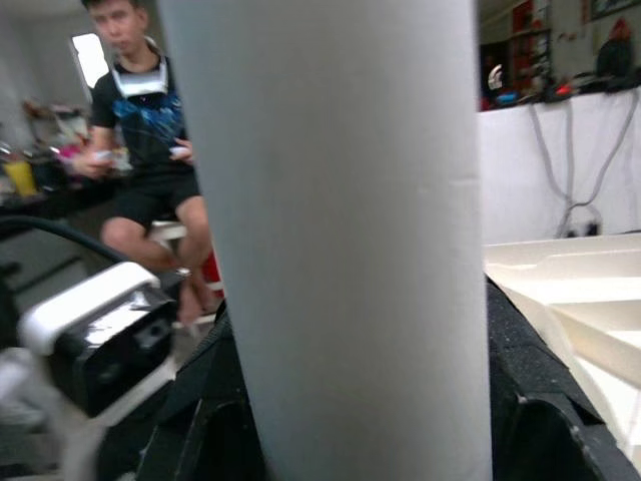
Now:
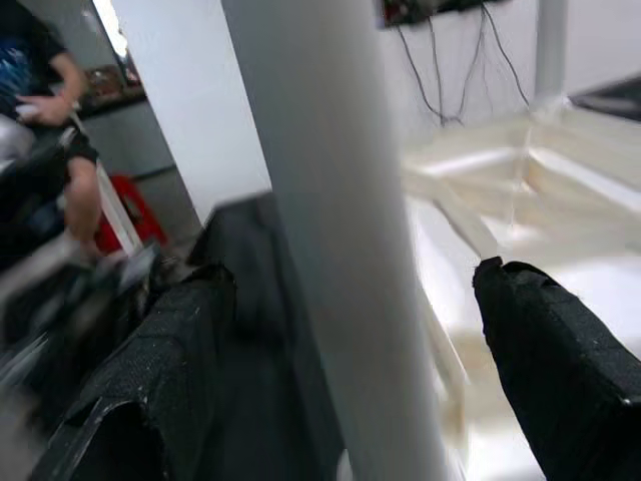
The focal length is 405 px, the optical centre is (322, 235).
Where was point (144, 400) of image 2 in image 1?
on the gripper
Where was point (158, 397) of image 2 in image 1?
on the gripper
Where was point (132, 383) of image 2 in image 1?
on the gripper
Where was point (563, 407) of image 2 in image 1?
on the gripper
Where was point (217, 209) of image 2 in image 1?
hidden
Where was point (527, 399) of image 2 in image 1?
on the gripper
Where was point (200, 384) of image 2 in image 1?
on the gripper
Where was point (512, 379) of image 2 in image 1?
on the gripper
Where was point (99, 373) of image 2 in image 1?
on the gripper
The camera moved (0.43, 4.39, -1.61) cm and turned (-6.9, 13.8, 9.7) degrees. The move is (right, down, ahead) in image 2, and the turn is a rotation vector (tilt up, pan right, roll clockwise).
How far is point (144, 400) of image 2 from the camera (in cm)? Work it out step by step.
Same point in image 1: it moves with the camera, so can't triangulate
Depth: about 5.9 cm
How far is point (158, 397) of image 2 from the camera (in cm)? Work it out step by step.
Same point in image 1: it moves with the camera, so can't triangulate
Depth: about 6.2 cm
